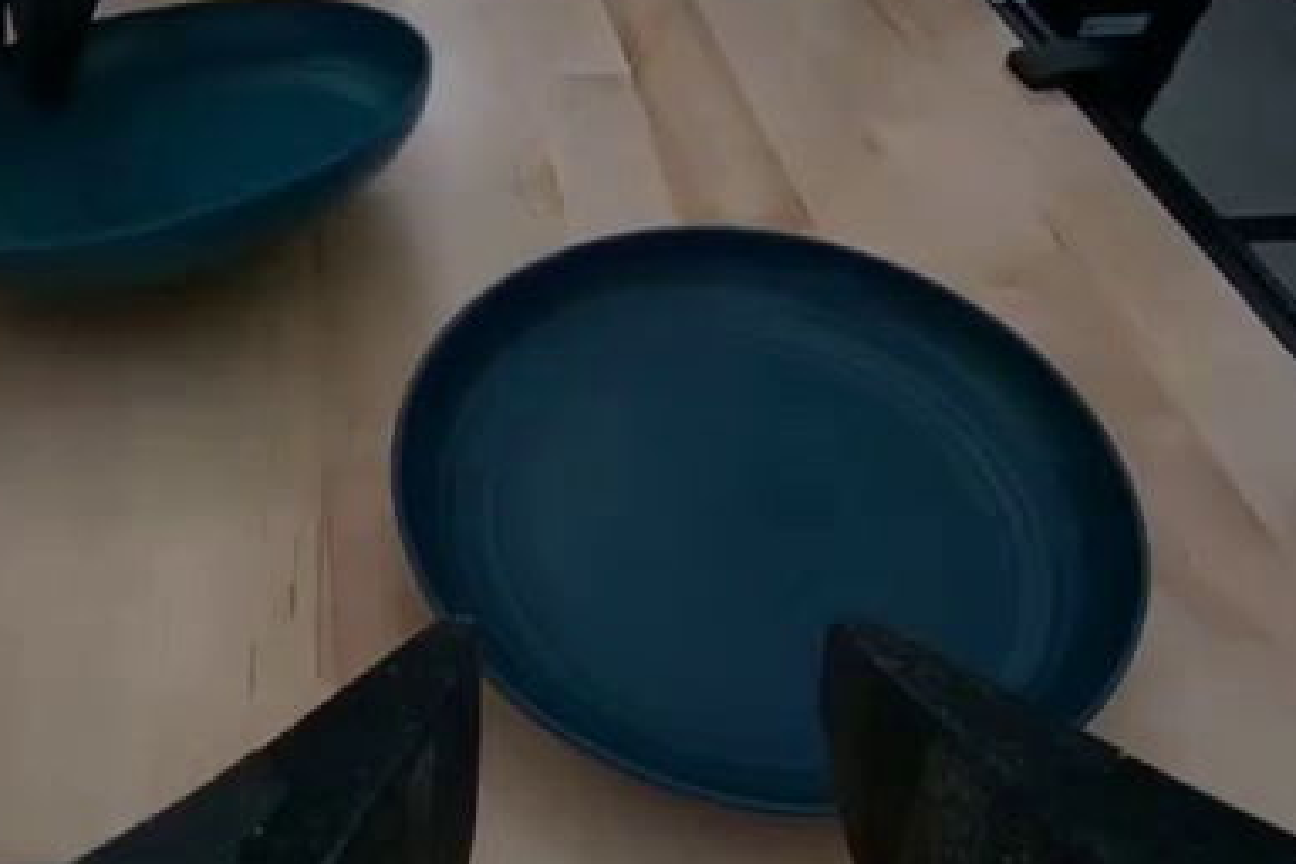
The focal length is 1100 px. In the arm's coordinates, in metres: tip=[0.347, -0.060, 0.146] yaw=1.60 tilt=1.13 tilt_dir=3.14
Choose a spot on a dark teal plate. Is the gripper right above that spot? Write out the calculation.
Dark teal plate: pixel (244, 109)
Going straight down, the gripper lands: below the picture
Offset right in the picture ~ -0.129 m
Offset up in the picture ~ 0.332 m
Picture right, in the arm's axes = (cos(yaw), sin(yaw)) = (cos(1.60), sin(1.60)) = (-0.029, 1.000)
Picture up, in the arm's axes = (-sin(yaw), cos(yaw)) = (-1.000, -0.029)
Move = offset right * picture right + offset up * picture up = -0.129 * (-0.029, 1.000) + 0.332 * (-1.000, -0.029) = (-0.328, -0.139) m
New position = tip + move = (0.347, -0.060) + (-0.328, -0.139) = (0.019, -0.199) m
Distance to move = sqrt((-0.328)**2 + (-0.139)**2) = 0.356 m
Lined up (within 0.02 m)? 0.356 >= 0.02, so no
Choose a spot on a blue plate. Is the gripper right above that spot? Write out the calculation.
Blue plate: pixel (740, 447)
Going straight down, the gripper lands: below the picture
Offset right in the picture ~ 0.046 m
Offset up in the picture ~ 0.173 m
Picture right, in the arm's axes = (cos(yaw), sin(yaw)) = (cos(1.60), sin(1.60)) = (-0.029, 1.000)
Picture up, in the arm's axes = (-sin(yaw), cos(yaw)) = (-1.000, -0.029)
Move = offset right * picture right + offset up * picture up = 0.046 * (-0.029, 1.000) + 0.173 * (-1.000, -0.029) = (-0.174, 0.041) m
New position = tip + move = (0.347, -0.060) + (-0.174, 0.041) = (0.173, -0.019) m
Distance to move = sqrt((-0.174)**2 + 0.041**2) = 0.179 m
Lined up (within 0.02 m)? 0.179 >= 0.02, so no
